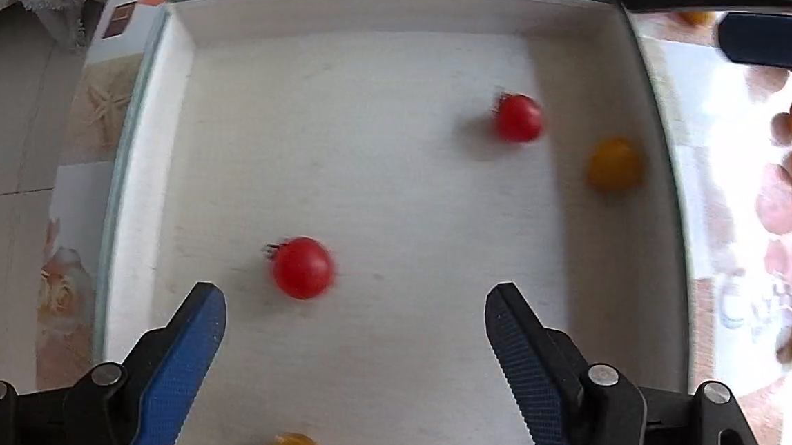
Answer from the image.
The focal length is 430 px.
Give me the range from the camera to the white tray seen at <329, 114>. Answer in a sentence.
The depth is 0.178 metres.

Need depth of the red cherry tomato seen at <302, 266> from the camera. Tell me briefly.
About 0.139 metres from the camera.

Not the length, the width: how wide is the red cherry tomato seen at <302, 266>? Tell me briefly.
About 0.021 metres, judging by the image.

